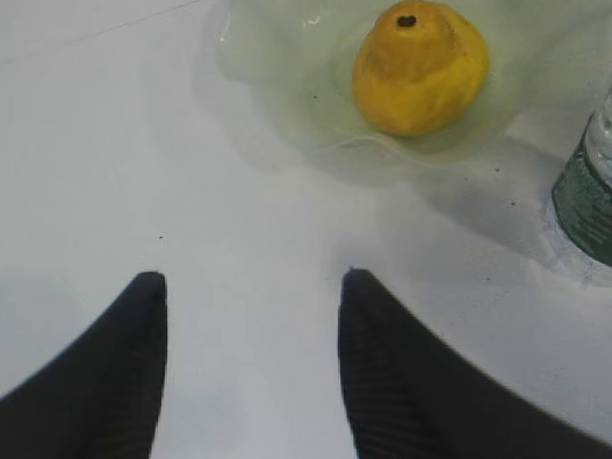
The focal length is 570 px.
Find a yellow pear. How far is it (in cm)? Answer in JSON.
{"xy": [422, 67], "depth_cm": 28.8}
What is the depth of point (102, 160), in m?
0.385
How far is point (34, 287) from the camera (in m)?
0.345
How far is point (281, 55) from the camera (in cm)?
37.1
